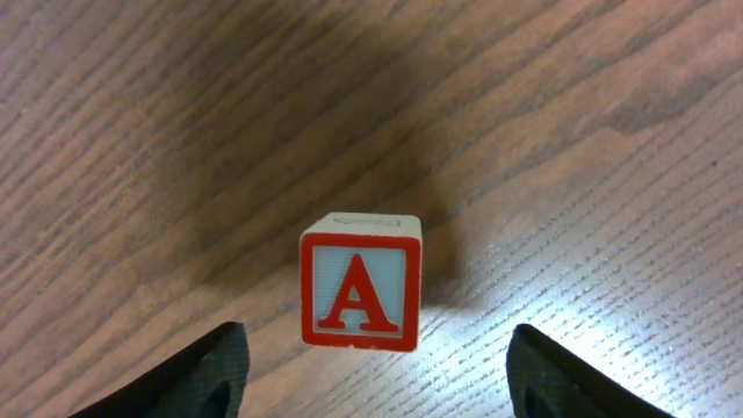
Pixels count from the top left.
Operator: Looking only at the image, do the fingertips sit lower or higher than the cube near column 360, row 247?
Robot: Lower.
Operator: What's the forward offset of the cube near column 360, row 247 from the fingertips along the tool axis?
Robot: 0.006m.
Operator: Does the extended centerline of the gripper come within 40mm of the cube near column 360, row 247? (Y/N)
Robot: Y.
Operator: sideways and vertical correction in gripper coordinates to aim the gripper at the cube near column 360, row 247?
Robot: Left 0.002m / up 0.024m.
